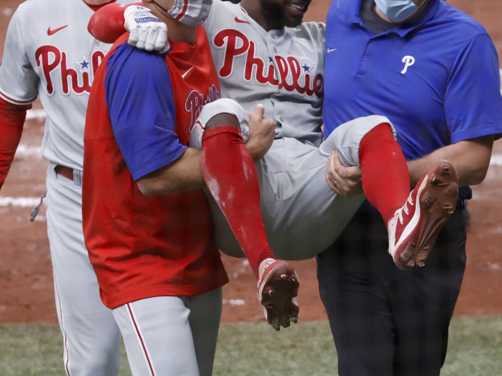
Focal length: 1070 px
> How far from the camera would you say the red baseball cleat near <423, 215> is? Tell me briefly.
The red baseball cleat near <423, 215> sits 2.59 metres from the camera.
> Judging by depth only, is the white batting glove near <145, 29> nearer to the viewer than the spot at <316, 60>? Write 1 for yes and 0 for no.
1
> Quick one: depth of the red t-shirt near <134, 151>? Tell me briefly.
The range from the camera to the red t-shirt near <134, 151> is 2.78 metres.
